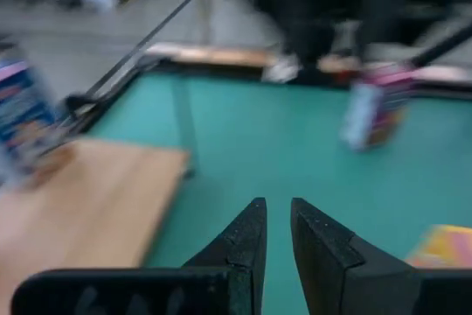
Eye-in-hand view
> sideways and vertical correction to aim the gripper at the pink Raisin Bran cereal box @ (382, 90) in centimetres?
16.3 cm right and 1.4 cm up to line up with the pink Raisin Bran cereal box @ (382, 90).
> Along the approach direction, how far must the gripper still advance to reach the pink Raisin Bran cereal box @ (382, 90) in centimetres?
Around 29.4 cm forward.
